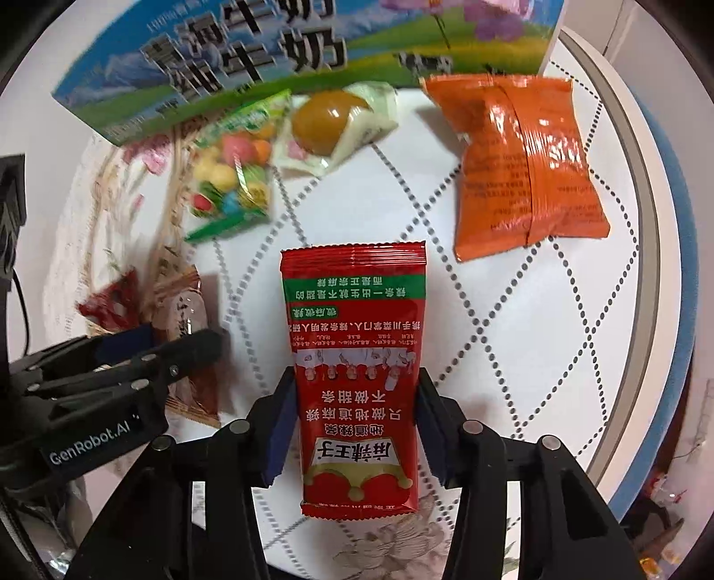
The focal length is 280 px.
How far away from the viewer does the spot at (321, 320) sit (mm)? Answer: 102 millimetres.
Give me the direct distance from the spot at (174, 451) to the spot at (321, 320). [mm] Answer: 70 millimetres.
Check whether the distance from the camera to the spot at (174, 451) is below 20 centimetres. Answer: Yes.
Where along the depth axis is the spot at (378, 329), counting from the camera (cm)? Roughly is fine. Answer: 10 centimetres.
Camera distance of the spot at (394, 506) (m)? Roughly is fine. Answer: 0.09 metres.
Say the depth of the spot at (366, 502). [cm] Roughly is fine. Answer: 9 centimetres.
